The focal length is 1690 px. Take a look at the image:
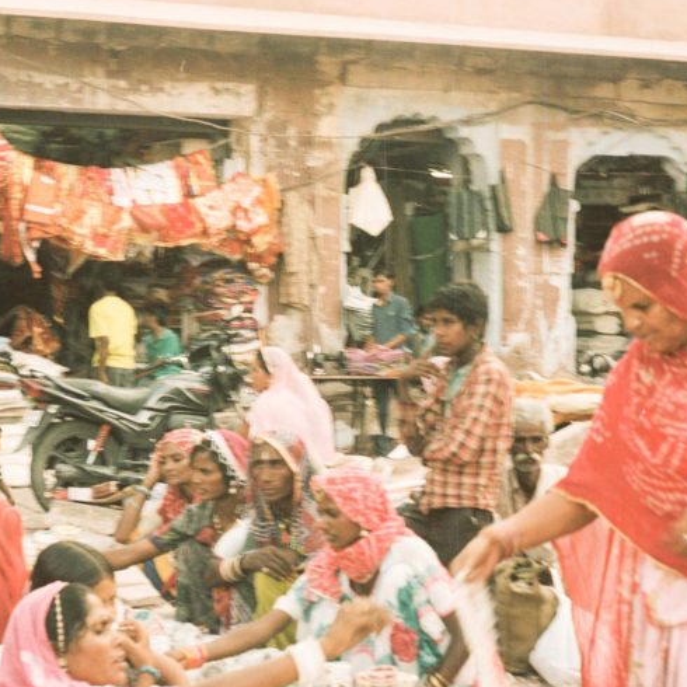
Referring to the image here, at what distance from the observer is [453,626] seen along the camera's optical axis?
179 inches

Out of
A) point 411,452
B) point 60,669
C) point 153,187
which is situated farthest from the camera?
point 411,452

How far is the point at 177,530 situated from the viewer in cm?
502

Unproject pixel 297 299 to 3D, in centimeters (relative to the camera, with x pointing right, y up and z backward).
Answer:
(-12, 11, -440)

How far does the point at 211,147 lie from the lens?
4.28 metres

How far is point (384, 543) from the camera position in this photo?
178 inches

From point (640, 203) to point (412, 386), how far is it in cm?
85

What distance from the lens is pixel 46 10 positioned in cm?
401

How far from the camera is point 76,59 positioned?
4100 mm

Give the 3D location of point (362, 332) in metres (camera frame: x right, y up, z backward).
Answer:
(0.05, 0.03, -4.60)

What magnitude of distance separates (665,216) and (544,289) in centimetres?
114

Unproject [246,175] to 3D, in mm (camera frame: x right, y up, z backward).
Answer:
(-245, 419, -4304)

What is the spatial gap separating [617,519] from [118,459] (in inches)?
65.0

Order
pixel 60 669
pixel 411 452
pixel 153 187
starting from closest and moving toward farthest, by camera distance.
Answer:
pixel 60 669
pixel 153 187
pixel 411 452

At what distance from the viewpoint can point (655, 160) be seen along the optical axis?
14.9 feet

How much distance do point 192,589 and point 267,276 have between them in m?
1.14

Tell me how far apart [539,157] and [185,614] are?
1699 millimetres

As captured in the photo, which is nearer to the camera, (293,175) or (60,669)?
(60,669)

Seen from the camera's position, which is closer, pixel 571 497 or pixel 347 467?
pixel 571 497

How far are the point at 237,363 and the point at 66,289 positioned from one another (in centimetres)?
54

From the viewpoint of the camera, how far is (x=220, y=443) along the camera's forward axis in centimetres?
493

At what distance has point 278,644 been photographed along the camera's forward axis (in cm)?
471
